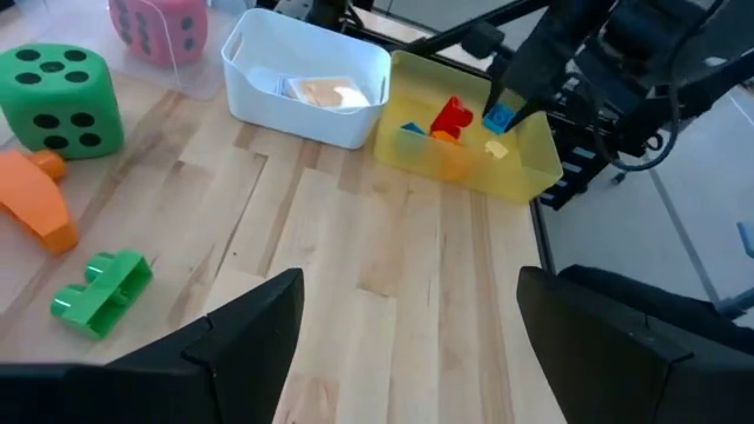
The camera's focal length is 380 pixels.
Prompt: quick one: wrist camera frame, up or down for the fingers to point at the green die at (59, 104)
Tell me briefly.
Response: Up in the wrist-cam view.

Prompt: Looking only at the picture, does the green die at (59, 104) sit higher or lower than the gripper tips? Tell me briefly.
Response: The green die at (59, 104) is higher in the picture.

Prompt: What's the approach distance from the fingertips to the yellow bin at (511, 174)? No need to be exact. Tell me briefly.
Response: 397 millimetres more.

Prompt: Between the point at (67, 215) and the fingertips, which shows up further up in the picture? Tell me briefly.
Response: The point at (67, 215) is further up in the picture.

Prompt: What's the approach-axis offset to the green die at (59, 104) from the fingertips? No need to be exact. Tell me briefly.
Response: 242 millimetres more.

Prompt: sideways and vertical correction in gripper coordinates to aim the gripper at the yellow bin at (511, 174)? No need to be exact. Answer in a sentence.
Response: Move 163 millimetres to the right and 66 millimetres down.

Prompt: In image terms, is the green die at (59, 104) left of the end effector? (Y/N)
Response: Y

